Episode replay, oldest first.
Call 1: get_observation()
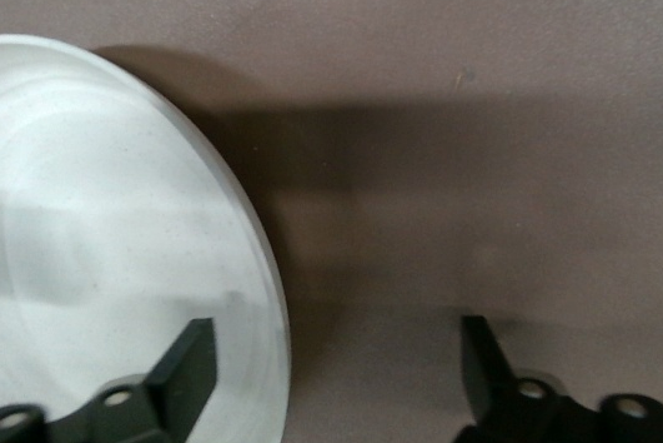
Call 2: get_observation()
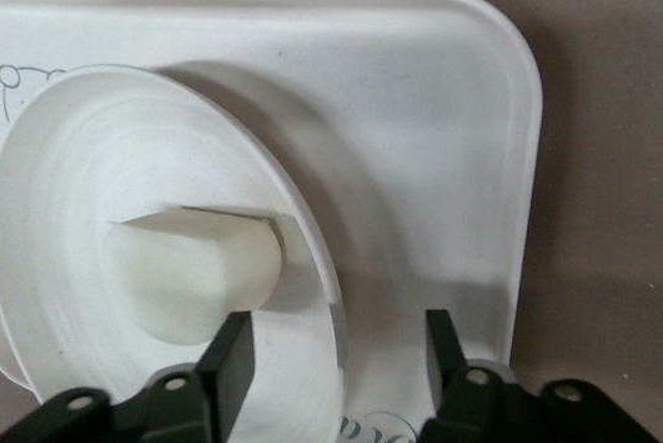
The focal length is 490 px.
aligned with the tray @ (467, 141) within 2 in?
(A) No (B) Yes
(A)
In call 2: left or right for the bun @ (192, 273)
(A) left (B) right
(A)
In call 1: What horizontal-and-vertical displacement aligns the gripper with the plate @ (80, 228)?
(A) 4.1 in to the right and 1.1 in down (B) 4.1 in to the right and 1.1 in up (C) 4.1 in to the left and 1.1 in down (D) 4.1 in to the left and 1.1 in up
(D)
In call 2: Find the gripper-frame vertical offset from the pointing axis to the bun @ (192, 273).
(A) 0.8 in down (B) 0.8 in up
(B)
